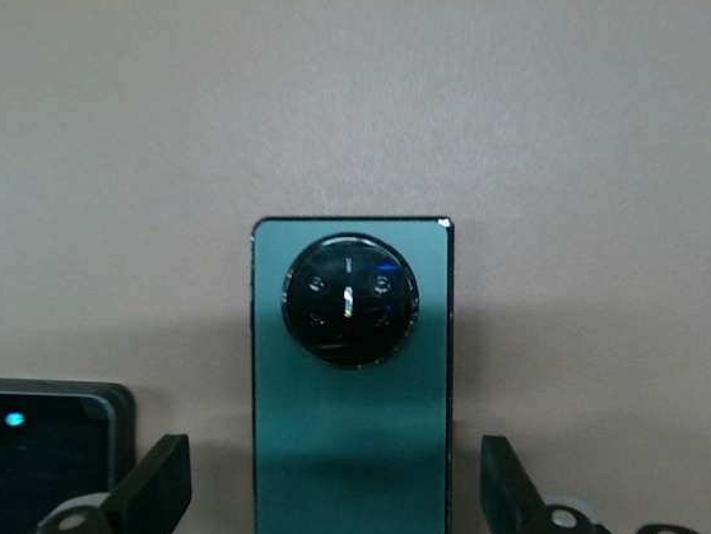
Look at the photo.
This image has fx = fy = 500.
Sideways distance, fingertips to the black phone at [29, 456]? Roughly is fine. Looks like 11 centimeters to the left.
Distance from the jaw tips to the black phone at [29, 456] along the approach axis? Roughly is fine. 1 centimeter ahead.
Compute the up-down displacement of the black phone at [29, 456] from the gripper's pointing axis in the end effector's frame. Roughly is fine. That's 1 centimeter down, gripper frame.
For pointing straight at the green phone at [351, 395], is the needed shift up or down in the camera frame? The gripper should go up.
